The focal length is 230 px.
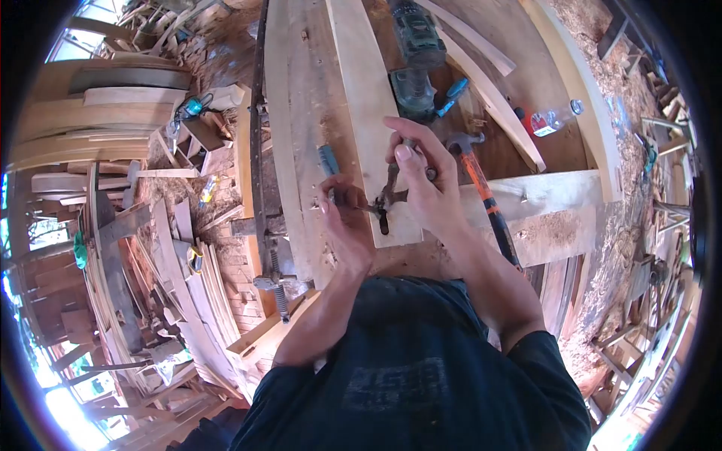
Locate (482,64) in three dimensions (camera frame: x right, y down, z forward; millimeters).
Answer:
(328, -426, 417)

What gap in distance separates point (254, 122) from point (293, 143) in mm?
142

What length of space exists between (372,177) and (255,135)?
36.7 centimetres

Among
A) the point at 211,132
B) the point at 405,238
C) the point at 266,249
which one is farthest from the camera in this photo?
the point at 211,132

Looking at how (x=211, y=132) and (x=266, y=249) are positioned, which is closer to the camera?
(x=266, y=249)

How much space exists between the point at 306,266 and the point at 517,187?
53.3 centimetres

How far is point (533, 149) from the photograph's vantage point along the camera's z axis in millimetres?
384

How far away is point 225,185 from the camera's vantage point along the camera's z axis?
3.184 feet

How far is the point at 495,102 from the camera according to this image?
390mm

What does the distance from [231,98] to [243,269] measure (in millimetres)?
820

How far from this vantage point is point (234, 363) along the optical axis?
0.751 meters

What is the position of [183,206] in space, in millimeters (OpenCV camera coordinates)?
(-940, -122, 1006)

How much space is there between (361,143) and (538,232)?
48.2cm

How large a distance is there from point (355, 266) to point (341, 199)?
3.38 inches

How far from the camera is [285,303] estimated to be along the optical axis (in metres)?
0.649

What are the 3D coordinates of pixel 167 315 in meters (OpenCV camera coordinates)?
(-1.319, 0.607, 1.134)

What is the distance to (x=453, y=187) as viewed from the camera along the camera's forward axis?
0.728 feet

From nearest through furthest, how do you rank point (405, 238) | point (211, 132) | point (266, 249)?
1. point (405, 238)
2. point (266, 249)
3. point (211, 132)

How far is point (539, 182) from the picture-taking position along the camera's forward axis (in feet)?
1.260

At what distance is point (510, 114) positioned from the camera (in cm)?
38.2

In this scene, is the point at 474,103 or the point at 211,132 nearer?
the point at 474,103

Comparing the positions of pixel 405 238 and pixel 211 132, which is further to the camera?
pixel 211 132

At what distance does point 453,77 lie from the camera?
0.432 m
